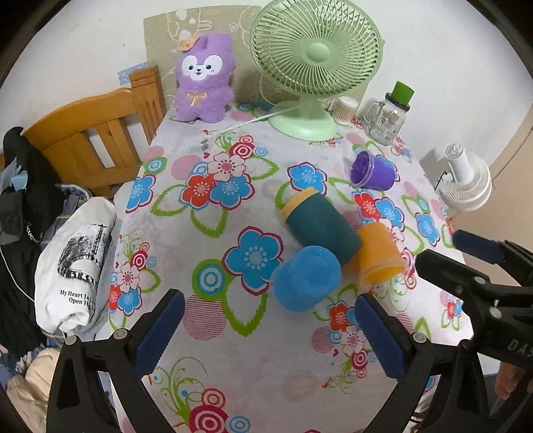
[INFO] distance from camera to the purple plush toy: 12.7 in
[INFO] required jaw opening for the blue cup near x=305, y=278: 2.1 in
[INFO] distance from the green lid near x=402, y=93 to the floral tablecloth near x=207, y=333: 24.6 in
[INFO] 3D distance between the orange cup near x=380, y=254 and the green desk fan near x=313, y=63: 11.8 in
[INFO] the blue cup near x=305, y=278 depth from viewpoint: 7.5 in
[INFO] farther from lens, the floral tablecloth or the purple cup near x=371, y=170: The purple cup
